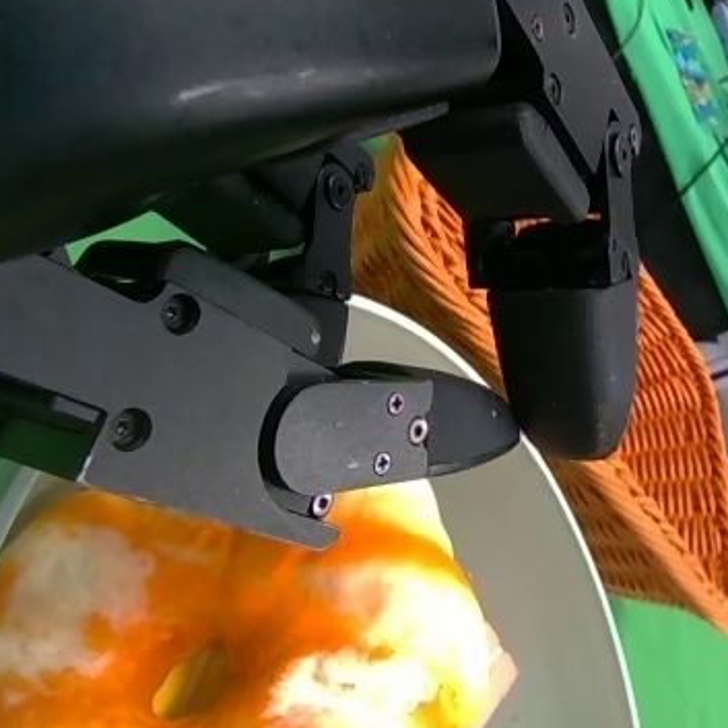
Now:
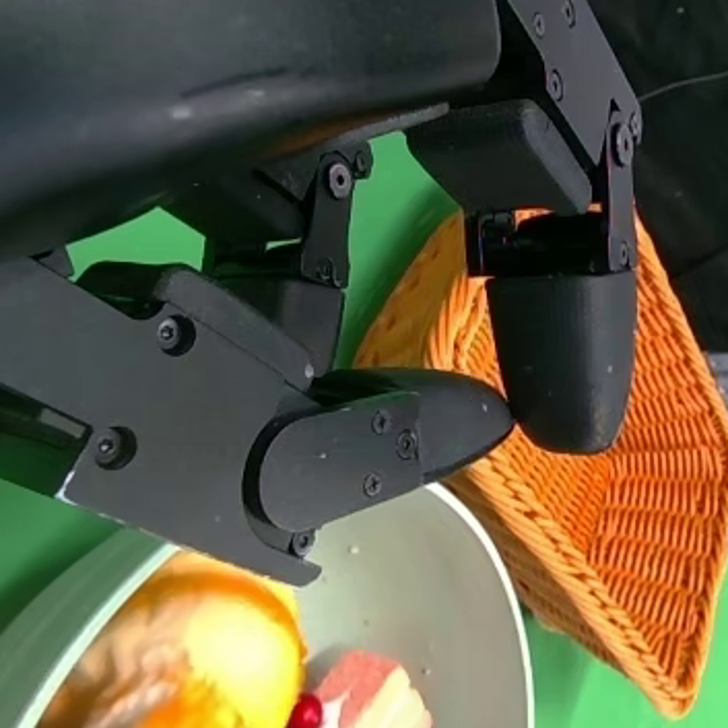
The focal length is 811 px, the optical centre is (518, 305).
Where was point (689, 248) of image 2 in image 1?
hidden
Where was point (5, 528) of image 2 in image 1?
out of view
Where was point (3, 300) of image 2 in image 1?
on the gripper
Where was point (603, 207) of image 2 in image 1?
on the gripper
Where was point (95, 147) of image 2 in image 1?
on the gripper
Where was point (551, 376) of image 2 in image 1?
moved
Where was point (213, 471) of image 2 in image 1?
on the gripper
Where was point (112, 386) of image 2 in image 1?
on the gripper
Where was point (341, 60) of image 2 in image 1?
on the gripper
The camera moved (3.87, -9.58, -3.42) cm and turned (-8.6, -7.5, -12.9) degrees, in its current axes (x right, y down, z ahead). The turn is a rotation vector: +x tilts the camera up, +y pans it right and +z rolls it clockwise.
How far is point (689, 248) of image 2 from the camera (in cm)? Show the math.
Same point in image 1: hidden, so can't triangulate
Depth by eye ≈ 97.9 cm
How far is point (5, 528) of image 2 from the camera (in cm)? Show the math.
Same point in image 1: out of view, so can't triangulate
Depth by eye ≈ 24.4 cm
